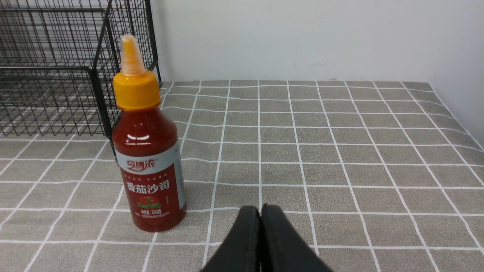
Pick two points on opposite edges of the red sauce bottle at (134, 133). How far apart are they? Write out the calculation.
Actual size ≈ 5.1 cm
Edges: (112, 137), (176, 128)
Apparent size = √((176 - 112)² + (137 - 128)²) = 65 px
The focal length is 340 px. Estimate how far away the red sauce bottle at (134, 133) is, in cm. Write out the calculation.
Depth = focal length · actual size / apparent size = 340 · 5.1 / 65 = 26.7 cm
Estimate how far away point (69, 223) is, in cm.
33.0
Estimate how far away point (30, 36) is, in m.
0.551
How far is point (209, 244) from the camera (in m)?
0.313
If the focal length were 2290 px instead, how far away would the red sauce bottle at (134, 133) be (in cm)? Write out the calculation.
Depth = focal length · actual size / apparent size = 2290 · 5.1 / 65 = 179.7 cm
